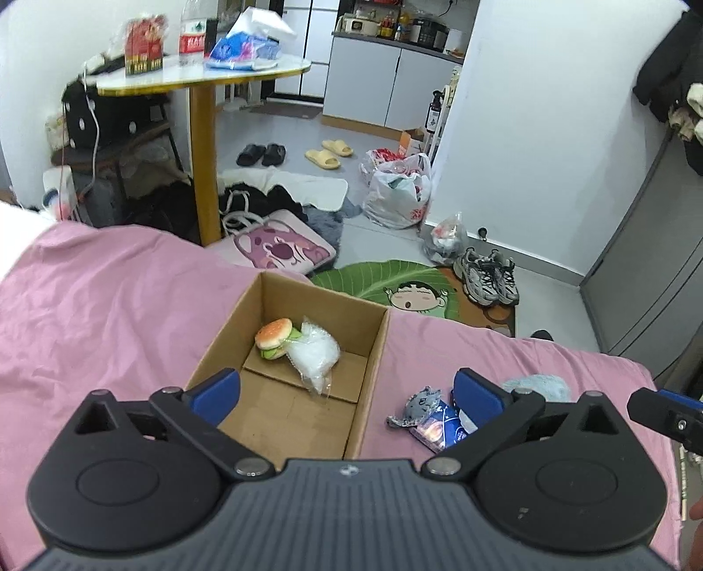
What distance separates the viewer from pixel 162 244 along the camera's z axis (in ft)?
1.547

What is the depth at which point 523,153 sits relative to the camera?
3.491 ft

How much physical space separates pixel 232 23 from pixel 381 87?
1.370 metres

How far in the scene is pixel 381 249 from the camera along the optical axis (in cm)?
129.8

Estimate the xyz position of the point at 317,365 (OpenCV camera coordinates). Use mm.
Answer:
(-33, 77, 343)

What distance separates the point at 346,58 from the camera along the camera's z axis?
6.028ft

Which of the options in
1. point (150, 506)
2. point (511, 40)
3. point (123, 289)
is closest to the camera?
point (150, 506)

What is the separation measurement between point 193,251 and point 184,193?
773 millimetres

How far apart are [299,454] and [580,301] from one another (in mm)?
1553

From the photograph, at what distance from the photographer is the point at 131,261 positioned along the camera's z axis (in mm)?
433

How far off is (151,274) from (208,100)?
53.7cm

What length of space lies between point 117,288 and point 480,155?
1.247 meters

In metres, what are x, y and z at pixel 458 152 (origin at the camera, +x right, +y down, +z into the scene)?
(0.432, -0.552, 1.141)

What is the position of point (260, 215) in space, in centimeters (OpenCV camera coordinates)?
(-32.5, -29.0, 116.9)

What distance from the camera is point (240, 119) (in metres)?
2.172

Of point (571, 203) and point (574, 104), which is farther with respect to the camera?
point (571, 203)

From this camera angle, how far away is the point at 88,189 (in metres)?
0.858

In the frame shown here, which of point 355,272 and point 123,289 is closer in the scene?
point 123,289

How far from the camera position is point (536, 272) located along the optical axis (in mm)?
1375

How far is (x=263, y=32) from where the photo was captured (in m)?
0.495

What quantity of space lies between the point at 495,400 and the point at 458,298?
3.683 feet

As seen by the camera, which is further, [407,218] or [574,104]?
[407,218]

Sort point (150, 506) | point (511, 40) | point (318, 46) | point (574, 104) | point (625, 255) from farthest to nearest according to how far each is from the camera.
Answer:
point (318, 46) > point (625, 255) > point (574, 104) > point (511, 40) > point (150, 506)
